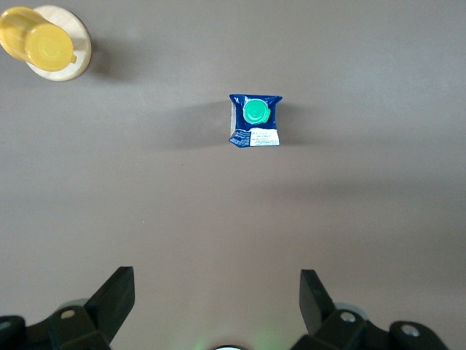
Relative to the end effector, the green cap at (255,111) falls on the right.
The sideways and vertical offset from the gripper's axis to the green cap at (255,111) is 3.7 centimeters right and 13.0 centimeters up.
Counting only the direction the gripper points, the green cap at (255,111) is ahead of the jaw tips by 21.7 centimeters.
